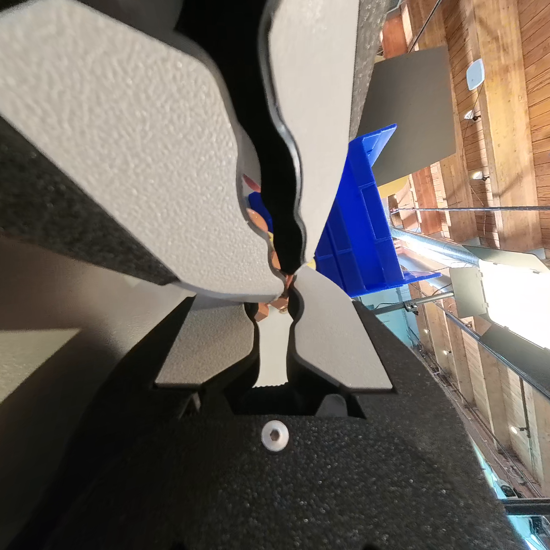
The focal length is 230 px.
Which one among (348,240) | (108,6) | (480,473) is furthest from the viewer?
(348,240)

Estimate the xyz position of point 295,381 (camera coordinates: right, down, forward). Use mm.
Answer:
(7, 35, 76)

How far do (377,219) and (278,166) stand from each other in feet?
0.920

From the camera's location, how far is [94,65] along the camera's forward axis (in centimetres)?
2.8

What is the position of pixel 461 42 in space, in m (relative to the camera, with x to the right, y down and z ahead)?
(2.599, -3.229, 3.209)

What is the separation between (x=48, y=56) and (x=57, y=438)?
100 millimetres

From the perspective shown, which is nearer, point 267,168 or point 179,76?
point 179,76

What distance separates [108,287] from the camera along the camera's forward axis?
4.09 inches

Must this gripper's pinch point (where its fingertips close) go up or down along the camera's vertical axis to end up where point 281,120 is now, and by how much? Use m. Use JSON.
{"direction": "up", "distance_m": 0.025}

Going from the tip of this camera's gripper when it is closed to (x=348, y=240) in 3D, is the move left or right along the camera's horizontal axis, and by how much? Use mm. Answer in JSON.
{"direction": "right", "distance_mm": 101}

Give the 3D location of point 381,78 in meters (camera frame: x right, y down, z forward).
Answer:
(0.272, -0.502, 0.590)

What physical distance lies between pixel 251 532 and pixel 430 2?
5683mm

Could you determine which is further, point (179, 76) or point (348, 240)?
point (348, 240)

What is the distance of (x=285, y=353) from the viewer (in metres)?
0.320

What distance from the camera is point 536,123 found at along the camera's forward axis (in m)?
2.543

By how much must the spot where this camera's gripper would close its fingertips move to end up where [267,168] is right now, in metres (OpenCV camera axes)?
(-0.002, -0.023, -0.077)

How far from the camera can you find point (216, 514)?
40 mm

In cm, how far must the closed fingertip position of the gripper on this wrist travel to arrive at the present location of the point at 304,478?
11.1

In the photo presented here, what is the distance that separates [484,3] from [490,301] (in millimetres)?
3727

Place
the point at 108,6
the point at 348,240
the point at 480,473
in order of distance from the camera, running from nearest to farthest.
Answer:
the point at 108,6
the point at 480,473
the point at 348,240

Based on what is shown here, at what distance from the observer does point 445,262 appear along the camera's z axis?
4.024m

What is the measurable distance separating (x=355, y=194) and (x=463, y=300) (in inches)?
27.18

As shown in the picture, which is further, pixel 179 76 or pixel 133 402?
pixel 133 402

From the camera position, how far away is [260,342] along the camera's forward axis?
250 millimetres

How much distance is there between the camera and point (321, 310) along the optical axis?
9.0 centimetres

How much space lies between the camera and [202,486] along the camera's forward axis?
0.139 ft

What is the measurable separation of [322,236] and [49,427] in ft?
1.001
